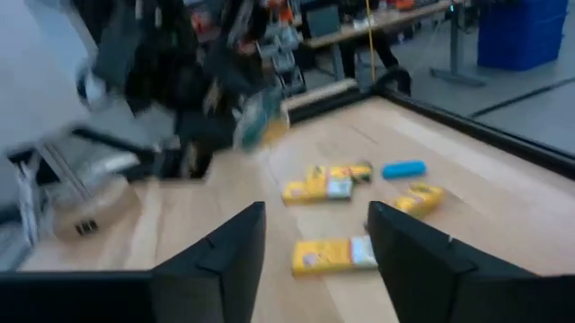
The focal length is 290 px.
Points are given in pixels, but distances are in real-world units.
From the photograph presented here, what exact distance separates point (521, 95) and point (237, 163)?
2.613 metres

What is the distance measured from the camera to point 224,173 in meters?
0.545

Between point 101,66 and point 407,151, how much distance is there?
0.407 m

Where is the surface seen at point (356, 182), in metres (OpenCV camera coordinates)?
(0.097, 0.028, 0.418)

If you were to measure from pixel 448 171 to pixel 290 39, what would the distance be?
1917 millimetres

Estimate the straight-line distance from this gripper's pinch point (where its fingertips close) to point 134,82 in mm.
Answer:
183

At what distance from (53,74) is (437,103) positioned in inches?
105.36

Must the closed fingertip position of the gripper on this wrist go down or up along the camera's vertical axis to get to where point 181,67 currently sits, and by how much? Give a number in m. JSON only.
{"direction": "up", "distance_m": 0.099}

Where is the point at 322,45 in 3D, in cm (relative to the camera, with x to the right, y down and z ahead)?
(26.5, -91.6, 224.3)

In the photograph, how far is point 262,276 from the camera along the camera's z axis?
31.6 centimetres

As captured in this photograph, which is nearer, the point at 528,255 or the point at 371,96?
the point at 528,255

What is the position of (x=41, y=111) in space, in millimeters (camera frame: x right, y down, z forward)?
(-339, -71, 394)

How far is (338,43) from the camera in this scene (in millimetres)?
2397

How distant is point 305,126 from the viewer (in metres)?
0.636

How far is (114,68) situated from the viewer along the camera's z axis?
8.26 inches

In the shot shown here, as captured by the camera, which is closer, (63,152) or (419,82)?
(63,152)

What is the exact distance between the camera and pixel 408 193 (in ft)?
1.121

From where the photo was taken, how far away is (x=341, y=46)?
2451mm

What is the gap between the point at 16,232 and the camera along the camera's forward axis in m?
0.542

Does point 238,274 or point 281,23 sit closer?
point 238,274

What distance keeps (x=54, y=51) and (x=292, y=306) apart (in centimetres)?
49.6

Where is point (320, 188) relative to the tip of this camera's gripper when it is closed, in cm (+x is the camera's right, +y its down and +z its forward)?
(3.4, 1.7, 30.2)

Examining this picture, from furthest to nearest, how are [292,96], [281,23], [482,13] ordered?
[482,13] > [292,96] > [281,23]

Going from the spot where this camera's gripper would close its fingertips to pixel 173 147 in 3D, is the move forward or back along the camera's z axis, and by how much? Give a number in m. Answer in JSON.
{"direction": "forward", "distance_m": 0.146}

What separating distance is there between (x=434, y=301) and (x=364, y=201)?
0.321 metres

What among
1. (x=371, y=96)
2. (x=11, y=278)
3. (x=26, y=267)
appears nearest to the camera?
(x=11, y=278)

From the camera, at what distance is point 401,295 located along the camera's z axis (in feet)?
0.268
